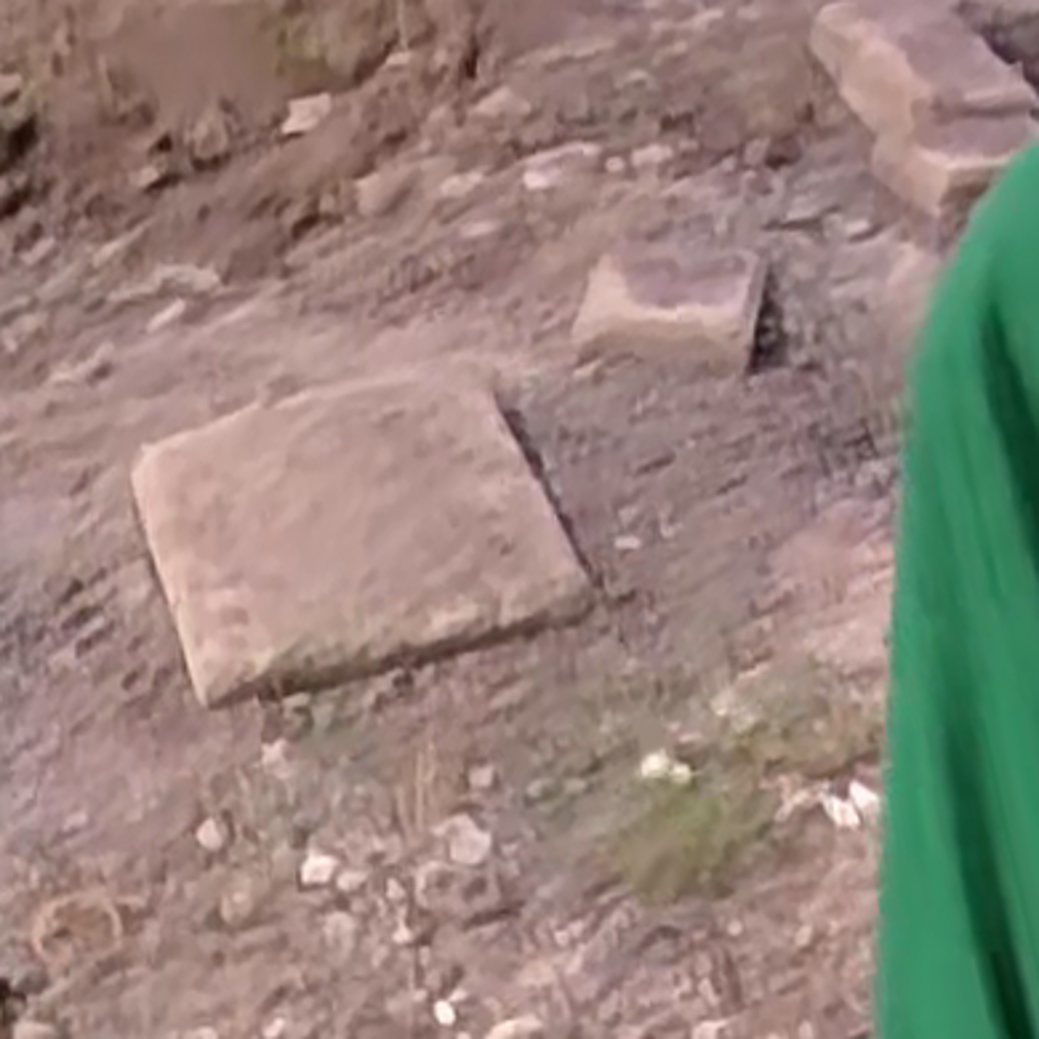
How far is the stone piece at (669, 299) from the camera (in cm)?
121.2
